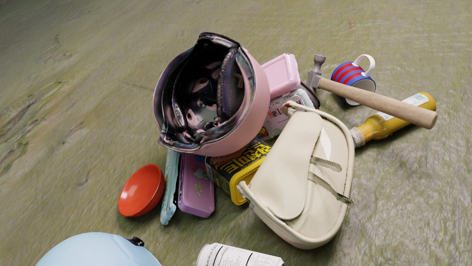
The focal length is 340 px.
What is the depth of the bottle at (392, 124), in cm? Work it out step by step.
Edges: (353, 140), (432, 97)
Real size ≈ 18.5 cm
Size in the image = √((432 − 353)² + (140 − 97)²) = 90 px
Distance from the camera = focal length × real size / size in the image = 340 × 18.5 / 90 = 69.9 cm
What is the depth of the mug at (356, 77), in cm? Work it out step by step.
Edges: (332, 80), (370, 55)
Real size ≈ 10.5 cm
Size in the image = √((370 − 332)² + (80 − 55)²) = 45 px
Distance from the camera = focal length × real size / size in the image = 340 × 10.5 / 45 = 79.3 cm
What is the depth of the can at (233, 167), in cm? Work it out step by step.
Edges: (261, 140), (232, 201)
Real size ≈ 13.7 cm
Size in the image = √((261 − 232)² + (201 − 140)²) = 68 px
Distance from the camera = focal length × real size / size in the image = 340 × 13.7 / 68 = 68.5 cm
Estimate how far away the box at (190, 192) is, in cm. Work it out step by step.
Edges: (167, 150), (167, 224)
Real size ≈ 16.0 cm
Size in the image = 224 − 150 = 74 px
Distance from the camera = focal length × real size / size in the image = 340 × 16.0 / 74 = 73.5 cm
